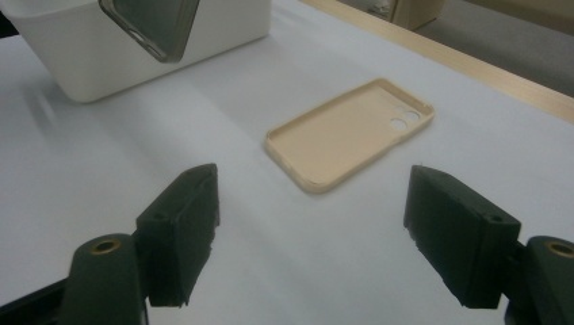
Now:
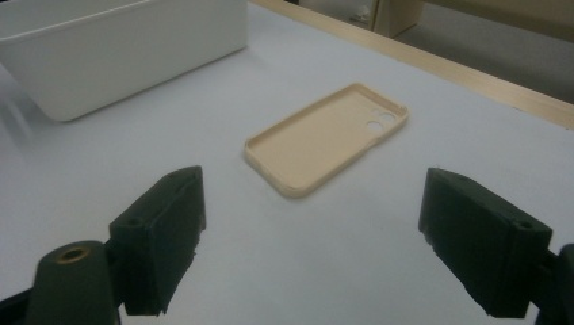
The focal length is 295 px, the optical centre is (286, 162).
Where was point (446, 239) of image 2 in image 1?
on the gripper
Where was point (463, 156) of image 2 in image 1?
[489, 160]
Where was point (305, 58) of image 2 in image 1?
[327, 50]
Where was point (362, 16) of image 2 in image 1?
[380, 8]
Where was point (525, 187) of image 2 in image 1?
[555, 196]
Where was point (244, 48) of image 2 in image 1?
[265, 36]
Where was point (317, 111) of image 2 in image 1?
[339, 105]
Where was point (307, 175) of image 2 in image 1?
[329, 171]
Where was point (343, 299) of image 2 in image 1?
[362, 300]
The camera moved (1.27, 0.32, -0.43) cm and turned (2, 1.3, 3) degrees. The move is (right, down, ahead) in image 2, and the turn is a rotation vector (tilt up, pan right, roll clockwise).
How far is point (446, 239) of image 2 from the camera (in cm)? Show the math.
Same point in image 1: it moves with the camera, so can't triangulate
Estimated depth ~ 8.4 cm
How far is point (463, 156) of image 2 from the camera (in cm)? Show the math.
Same point in image 1: (489, 160)
Lens distortion: small
Corrected for the turn = (489, 160) rotated by (-2, -1.3, -3) degrees = (479, 160)
Shift in x = 479 - 463 = 16 px
Pixels from centre = 479 - 286 = 193 px
Depth = (focal length * move right - pixels from centre * move ahead) / shift = (295 * 1.27 - 193 * (-0.43)) / 16 = (374.65 - (-82.99)) / 16 = 457.64 / 16 = 28.6 cm
